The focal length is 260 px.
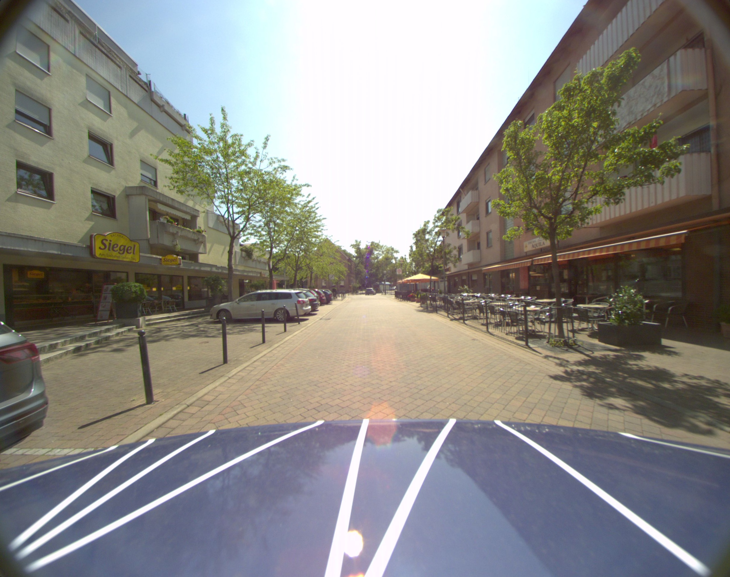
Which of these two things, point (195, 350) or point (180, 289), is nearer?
point (195, 350)

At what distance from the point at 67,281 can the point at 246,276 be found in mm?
11777

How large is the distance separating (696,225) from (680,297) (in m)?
2.46

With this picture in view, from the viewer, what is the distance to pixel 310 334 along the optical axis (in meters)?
9.48

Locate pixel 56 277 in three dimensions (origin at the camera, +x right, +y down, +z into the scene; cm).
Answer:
(-1784, -79, 1474)

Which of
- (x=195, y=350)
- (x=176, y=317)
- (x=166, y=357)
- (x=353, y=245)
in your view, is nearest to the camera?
(x=166, y=357)

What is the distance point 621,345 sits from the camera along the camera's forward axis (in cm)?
583

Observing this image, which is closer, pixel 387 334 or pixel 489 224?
pixel 387 334

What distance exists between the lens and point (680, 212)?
24.9 ft

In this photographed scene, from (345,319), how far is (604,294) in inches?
456

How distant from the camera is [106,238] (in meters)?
10.6

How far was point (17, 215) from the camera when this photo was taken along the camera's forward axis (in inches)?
378

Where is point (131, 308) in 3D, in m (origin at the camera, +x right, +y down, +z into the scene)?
(-9.44, 0.69, 10.30)

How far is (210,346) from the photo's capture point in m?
7.33

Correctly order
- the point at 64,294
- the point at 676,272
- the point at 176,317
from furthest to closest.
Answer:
1. the point at 64,294
2. the point at 176,317
3. the point at 676,272

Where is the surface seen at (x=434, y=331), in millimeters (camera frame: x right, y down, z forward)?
(2508, 1463, 9412)

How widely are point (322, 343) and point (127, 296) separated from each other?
8.61 meters

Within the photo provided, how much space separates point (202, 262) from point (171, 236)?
5.31 m

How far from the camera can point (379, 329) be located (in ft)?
32.4

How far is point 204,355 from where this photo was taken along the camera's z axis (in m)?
6.31

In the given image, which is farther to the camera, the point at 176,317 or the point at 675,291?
the point at 176,317

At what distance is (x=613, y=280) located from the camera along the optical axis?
1087cm

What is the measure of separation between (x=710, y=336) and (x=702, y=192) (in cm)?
382
